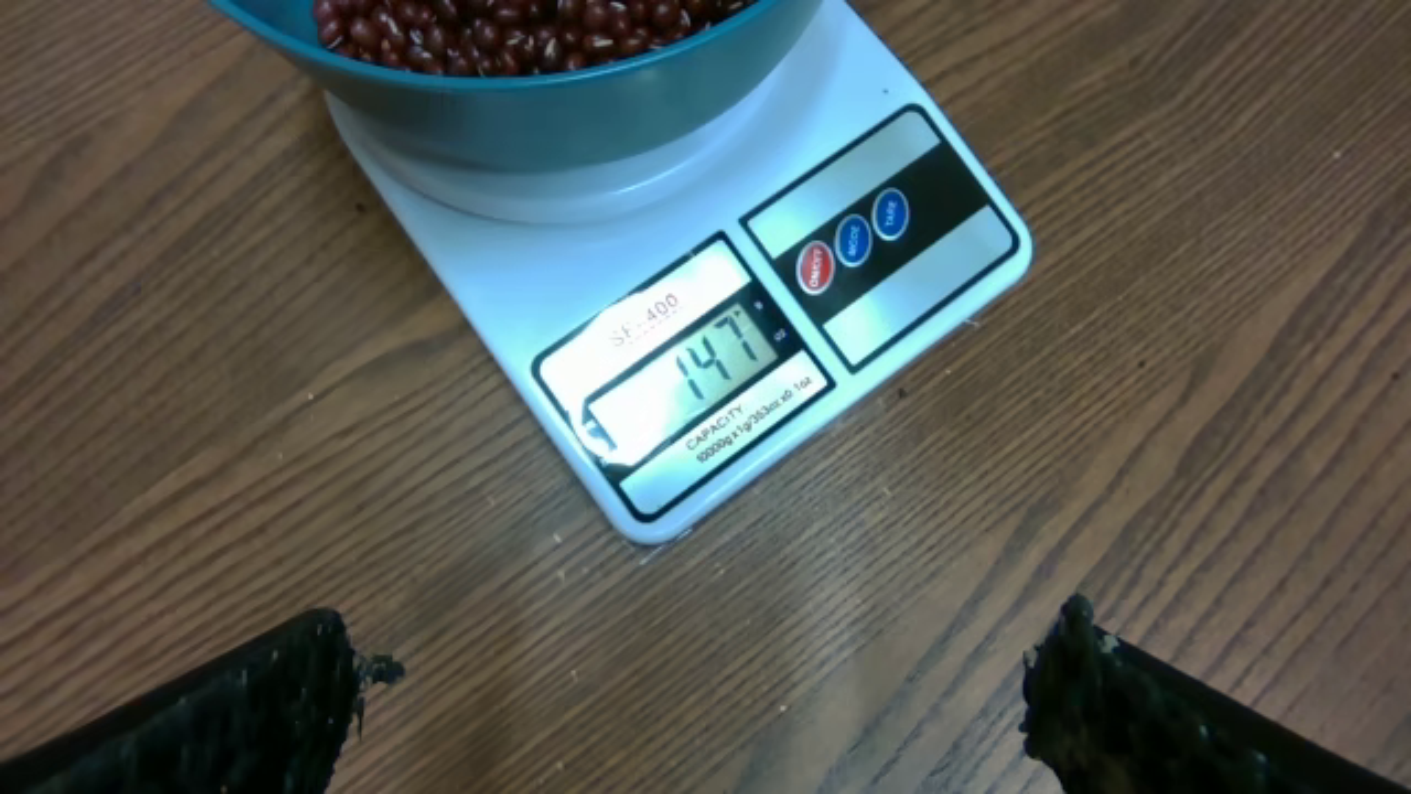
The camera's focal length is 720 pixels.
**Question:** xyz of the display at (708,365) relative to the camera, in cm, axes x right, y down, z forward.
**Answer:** (0.0, -1.0, 20.3)

